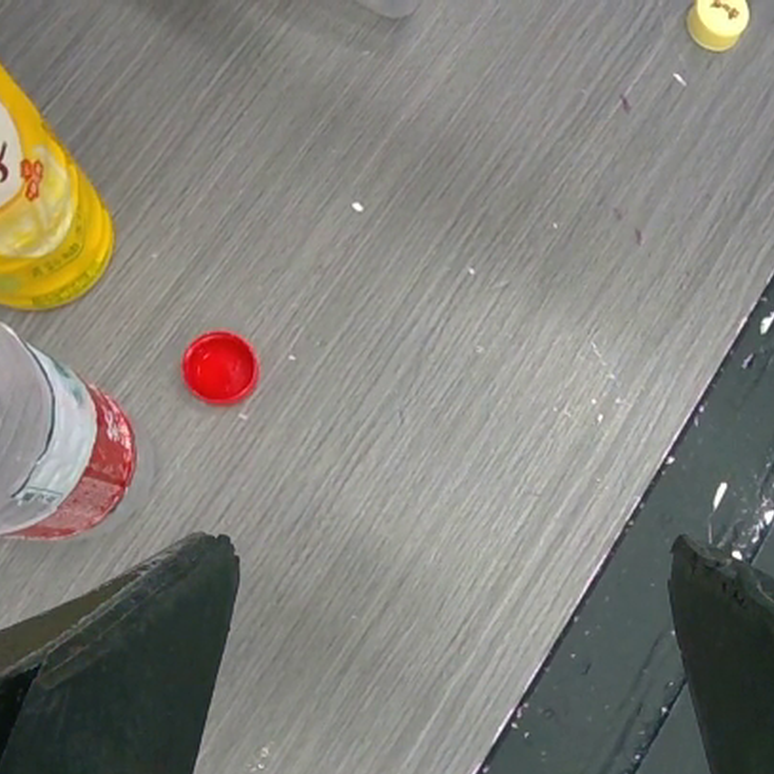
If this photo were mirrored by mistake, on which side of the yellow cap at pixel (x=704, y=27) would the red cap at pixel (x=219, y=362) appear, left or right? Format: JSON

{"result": "right"}

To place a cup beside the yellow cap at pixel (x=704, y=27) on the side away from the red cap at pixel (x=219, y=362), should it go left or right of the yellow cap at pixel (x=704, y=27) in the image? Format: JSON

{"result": "right"}

